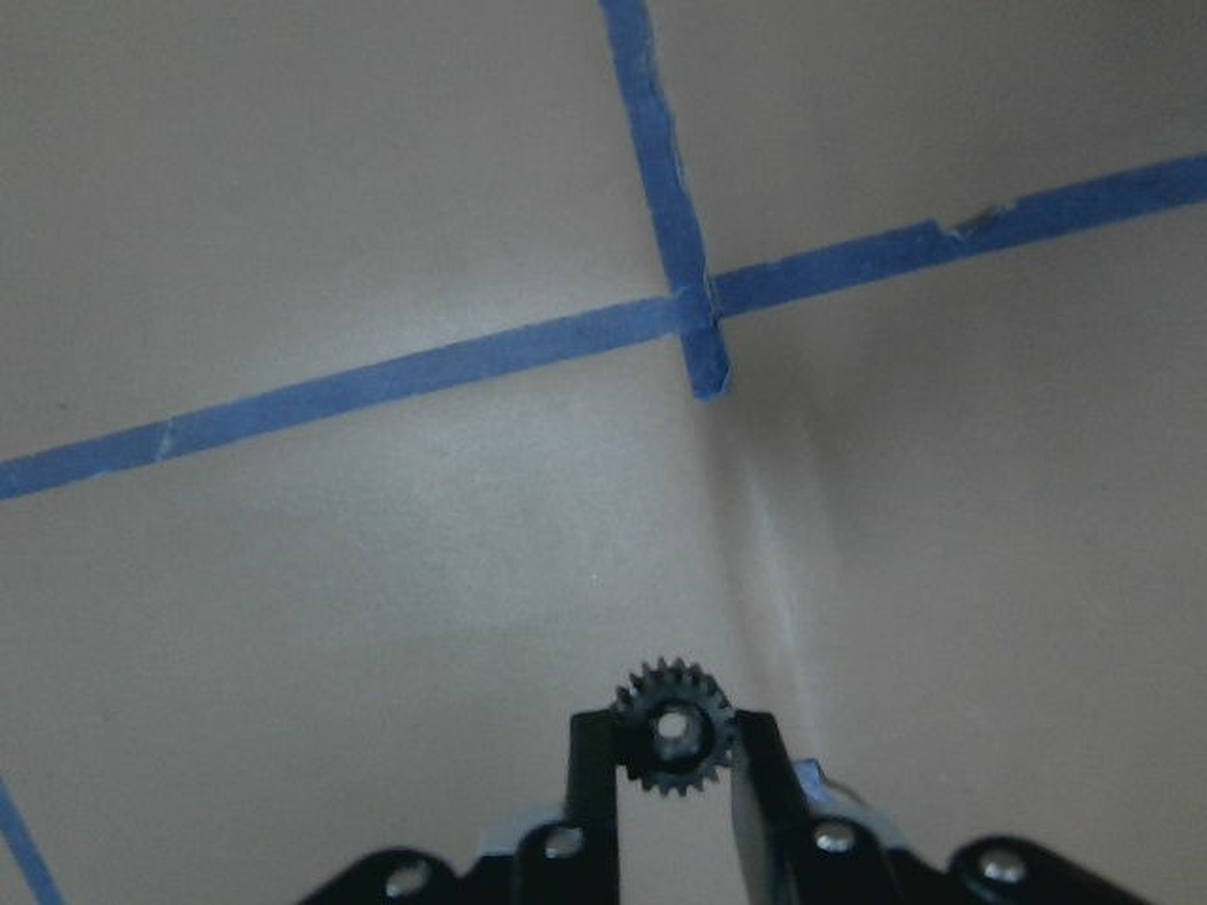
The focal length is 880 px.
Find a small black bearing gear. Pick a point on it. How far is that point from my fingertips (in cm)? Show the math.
Where the fingertips would meet: pixel (671, 768), depth: about 16.0 cm
Small black bearing gear: pixel (672, 715), depth: about 15.6 cm
Forward = object depth - fingertip depth = 15.6 - 16.0 = -0.4 cm
Right of the fingertips: about 0.0 cm
Down from the fingertips: about -1.1 cm
Straight-line distance = sqrt(forward^2 + right^2 + down^2) = sqrt((-0.4)^2 + 0.0^2 + (-1.1)^2) = 1.2 cm
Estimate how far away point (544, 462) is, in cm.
21.5
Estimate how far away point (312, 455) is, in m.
0.222
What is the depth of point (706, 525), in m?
0.215
